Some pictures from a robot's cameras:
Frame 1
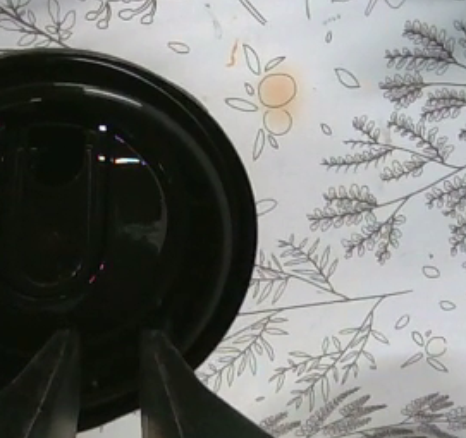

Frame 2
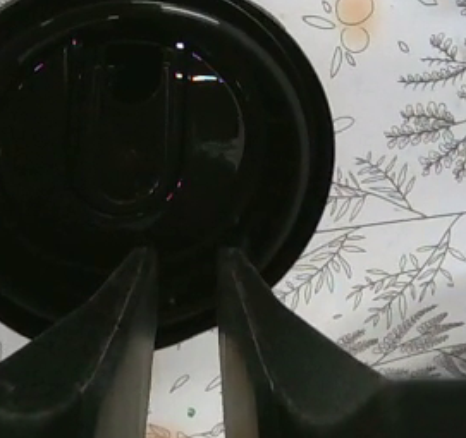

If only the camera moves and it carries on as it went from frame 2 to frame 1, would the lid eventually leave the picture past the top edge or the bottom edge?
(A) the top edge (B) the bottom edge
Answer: B
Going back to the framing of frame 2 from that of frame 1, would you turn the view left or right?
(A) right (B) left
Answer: B
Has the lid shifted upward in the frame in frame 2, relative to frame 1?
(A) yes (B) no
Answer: A
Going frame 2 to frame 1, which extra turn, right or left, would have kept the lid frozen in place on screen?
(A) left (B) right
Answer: A
